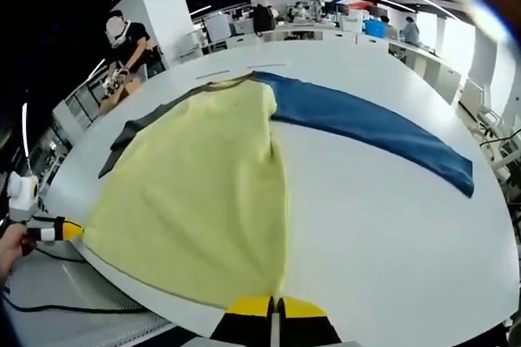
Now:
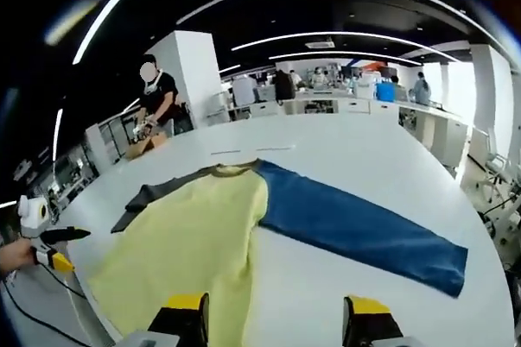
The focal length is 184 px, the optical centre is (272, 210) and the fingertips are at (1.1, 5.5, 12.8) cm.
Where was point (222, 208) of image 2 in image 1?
[226, 111]
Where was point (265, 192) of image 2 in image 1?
[271, 94]
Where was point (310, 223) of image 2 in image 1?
[326, 116]
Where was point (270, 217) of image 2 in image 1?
[283, 112]
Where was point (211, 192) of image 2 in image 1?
[209, 104]
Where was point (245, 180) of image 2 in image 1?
[246, 88]
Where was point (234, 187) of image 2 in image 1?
[235, 95]
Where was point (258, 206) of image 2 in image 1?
[269, 103]
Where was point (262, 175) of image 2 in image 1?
[263, 82]
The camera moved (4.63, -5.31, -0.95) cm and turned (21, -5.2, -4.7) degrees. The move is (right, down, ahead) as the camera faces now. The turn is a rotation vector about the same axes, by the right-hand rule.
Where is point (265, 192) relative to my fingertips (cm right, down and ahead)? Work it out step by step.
In image 1: (271, 94)
Lens distortion: large, but it has little effect on this depth
Corrected for the turn = (271, 94) rotated by (-21, 5.2, 4.7) degrees = (293, 174)
Parallax in x = 293 - 265 = 28 px
Pixels from centre = 293 - 272 = 21 px
Depth = (focal length * move right - pixels from centre * move ahead) / parallax = (184 * 4.63 - 21 * (-0.95)) / 28 = (851.92 - (-19.95)) / 28 = 871.87 / 28 = 31.1 cm
Right of the camera = (x - centre x) * depth / focal length = (265 - 272) * 31.1 / 184 = -1.2 cm
Down from the camera = (y - centre y) * depth / focal length = (192 - 210) * 31.1 / 184 = -3.0 cm
From the fingertips = (right, down, depth) - fingertips = (-1.2, -3.0, 31.1) - (1.1, 5.5, 12.8) = (-2.3, -8.5, 18.3) cm
Between the fingers? no
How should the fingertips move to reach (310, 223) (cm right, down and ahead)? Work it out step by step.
In image 1: (326, 116)
Lens distortion: too large to triangulate
Depth ~ 24.4 cm
Right of the camera ~ 5.2 cm
Down from the camera ~ 1.8 cm
From the fingertips = (right, down, depth) - fingertips = (5.2, 1.8, 24.4) - (1.1, 5.5, 12.8) = (4.1, -3.7, 11.6) cm
Between the fingers? no
